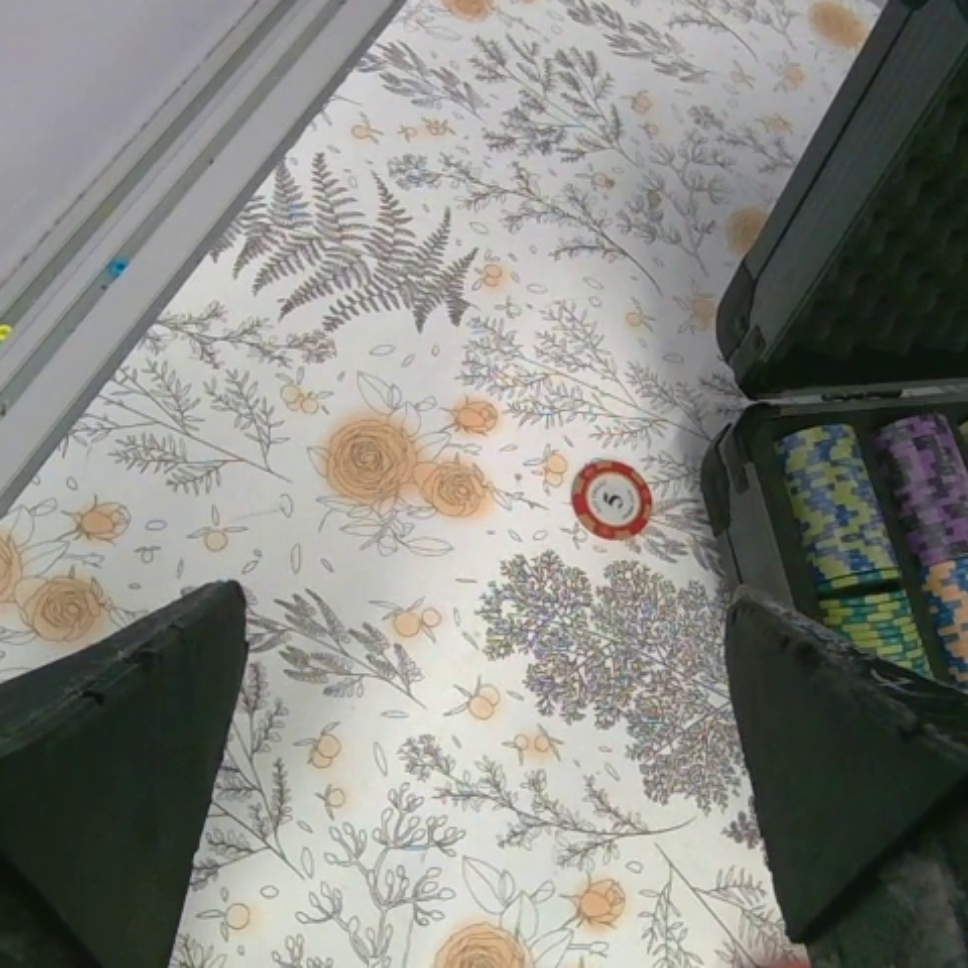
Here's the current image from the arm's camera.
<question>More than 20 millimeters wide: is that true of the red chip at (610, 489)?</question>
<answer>Yes</answer>
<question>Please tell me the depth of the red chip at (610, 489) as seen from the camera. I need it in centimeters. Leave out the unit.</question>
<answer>41.7</answer>
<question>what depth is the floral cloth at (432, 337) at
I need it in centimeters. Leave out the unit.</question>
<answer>42.8</answer>
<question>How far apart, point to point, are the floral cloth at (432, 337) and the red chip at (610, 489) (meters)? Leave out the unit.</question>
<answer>0.114</answer>
